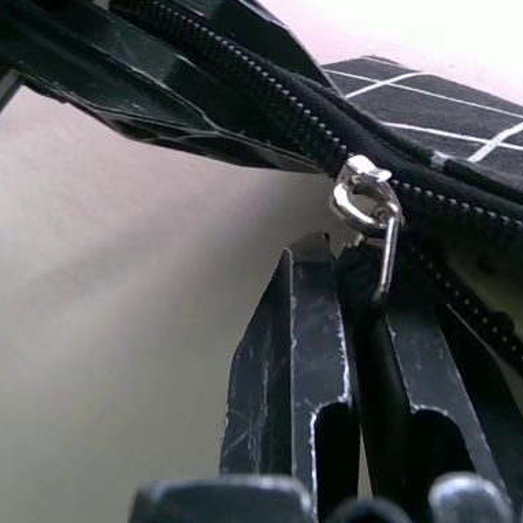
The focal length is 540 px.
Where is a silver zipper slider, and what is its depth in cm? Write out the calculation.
Position in the image: (364, 200)
Opposite edges: (351, 157), (390, 289)
Span in pixels = √((390 − 351)² + (289 − 157)²) = 138 px
True span ≈ 1.8 cm
Depth = focal length × true span ÷ span in pixels = 540 × 1.8 ÷ 138 = 7.0 cm
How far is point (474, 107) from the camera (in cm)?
12.2
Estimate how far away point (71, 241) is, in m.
0.18
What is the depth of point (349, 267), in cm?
7.6
